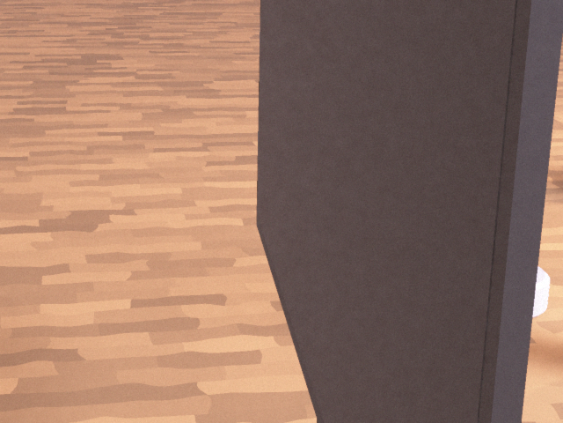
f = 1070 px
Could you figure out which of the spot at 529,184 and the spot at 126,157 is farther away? The spot at 126,157.
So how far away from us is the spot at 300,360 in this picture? 61 centimeters.
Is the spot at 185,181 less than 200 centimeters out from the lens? Yes.
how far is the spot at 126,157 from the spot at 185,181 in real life 14 centimeters.
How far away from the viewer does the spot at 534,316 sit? 101 centimeters.
